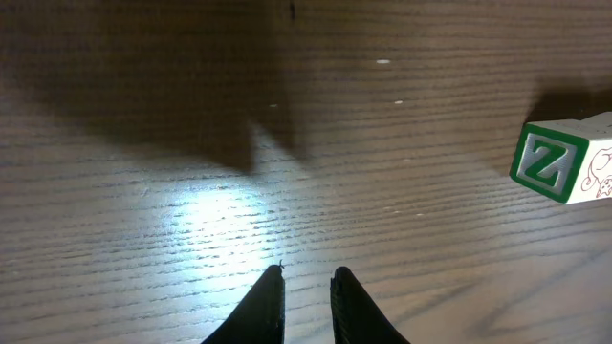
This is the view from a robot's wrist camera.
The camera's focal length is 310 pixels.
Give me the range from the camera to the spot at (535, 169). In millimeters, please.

148

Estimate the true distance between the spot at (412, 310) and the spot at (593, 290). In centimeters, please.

16.2

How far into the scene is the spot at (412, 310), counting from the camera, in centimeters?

18.0

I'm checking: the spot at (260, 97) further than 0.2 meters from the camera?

nope

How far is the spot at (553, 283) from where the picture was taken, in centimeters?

21.2

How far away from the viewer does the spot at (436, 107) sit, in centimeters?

13.3

